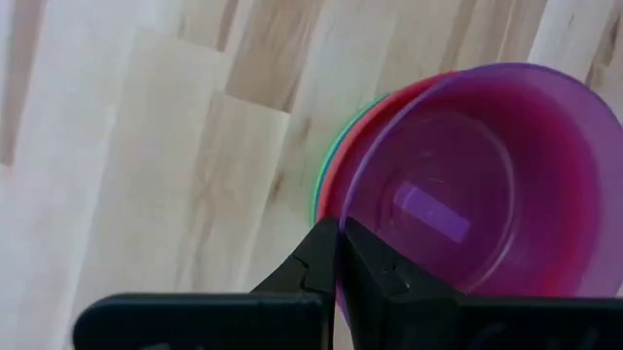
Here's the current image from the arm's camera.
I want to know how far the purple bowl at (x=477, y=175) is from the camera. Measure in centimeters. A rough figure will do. 14 cm
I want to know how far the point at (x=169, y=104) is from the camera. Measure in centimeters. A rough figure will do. 17 cm
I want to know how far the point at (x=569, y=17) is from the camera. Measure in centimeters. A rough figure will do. 19 cm
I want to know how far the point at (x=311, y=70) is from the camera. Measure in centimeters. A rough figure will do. 18 cm
